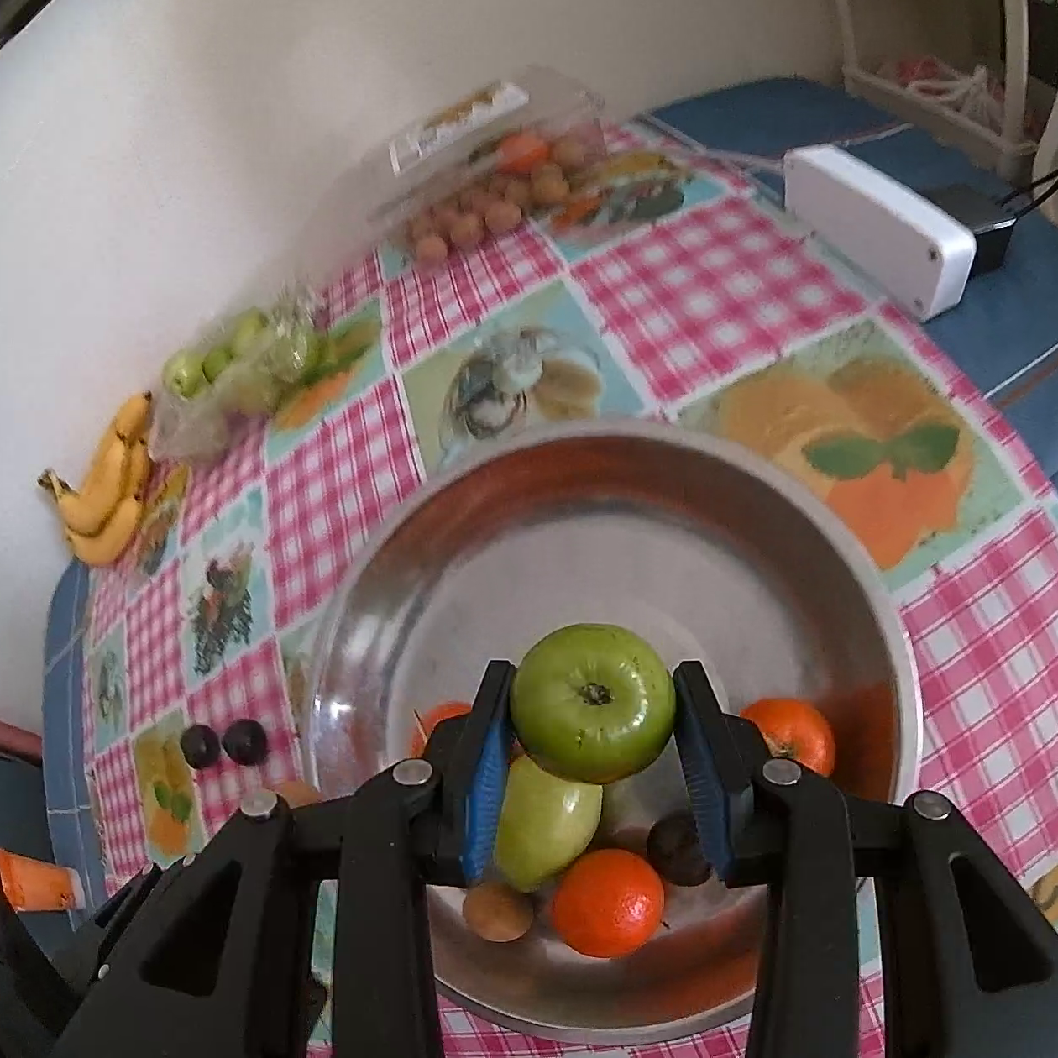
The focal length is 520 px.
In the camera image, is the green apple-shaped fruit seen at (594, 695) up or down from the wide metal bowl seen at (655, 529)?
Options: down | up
down
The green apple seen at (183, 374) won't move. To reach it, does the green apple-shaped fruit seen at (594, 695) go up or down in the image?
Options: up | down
up
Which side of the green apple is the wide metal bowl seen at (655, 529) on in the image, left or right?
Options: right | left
right
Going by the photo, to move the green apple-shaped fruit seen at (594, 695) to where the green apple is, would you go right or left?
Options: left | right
left
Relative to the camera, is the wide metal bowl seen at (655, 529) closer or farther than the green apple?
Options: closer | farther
closer
